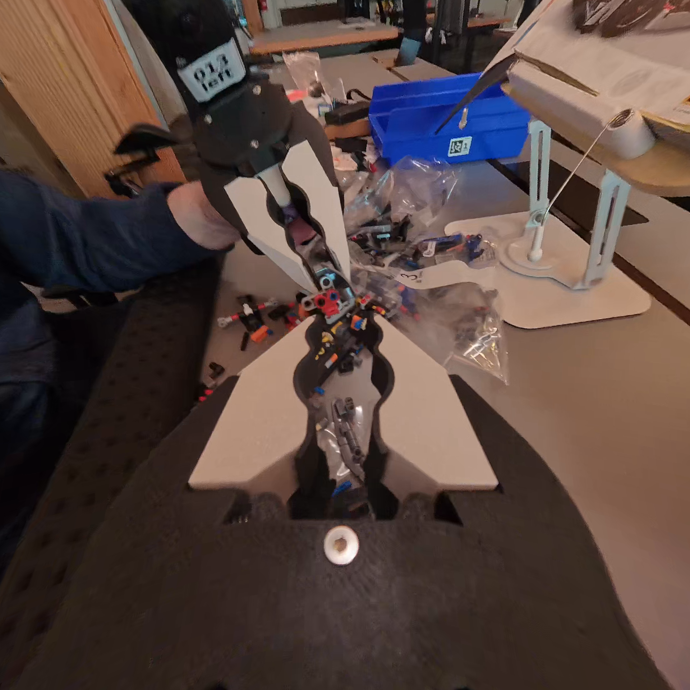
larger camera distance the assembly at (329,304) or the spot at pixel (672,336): The spot at pixel (672,336).
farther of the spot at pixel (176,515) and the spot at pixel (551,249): The spot at pixel (551,249).
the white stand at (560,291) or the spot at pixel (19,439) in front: The spot at pixel (19,439).
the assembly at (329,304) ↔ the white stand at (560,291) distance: 307 millimeters.
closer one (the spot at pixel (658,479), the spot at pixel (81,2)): The spot at pixel (658,479).
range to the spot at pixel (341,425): 250 millimeters.
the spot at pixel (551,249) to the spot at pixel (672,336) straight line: 157 millimeters.
